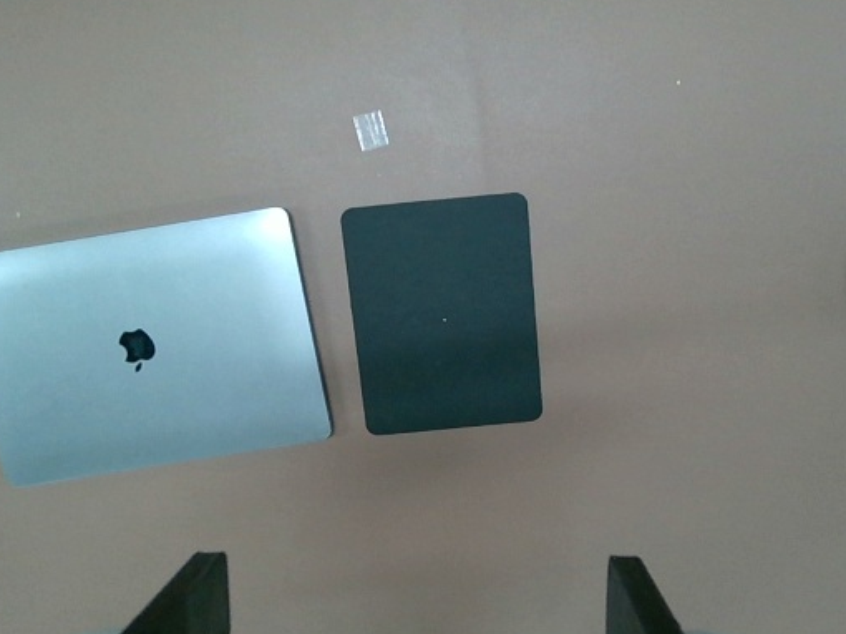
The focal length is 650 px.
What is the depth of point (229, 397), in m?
0.575
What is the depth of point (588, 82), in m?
0.542
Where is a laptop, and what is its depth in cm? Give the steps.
Location: (146, 346)
Opposite edges: (119, 234), (156, 463)
Size in the image = √((156 - 119)² + (463 - 234)²) = 232 px
Real size ≈ 20.9 cm
Depth = focal length × real size / size in the image = 650 × 20.9 / 232 = 58.6 cm
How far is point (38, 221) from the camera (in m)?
0.554
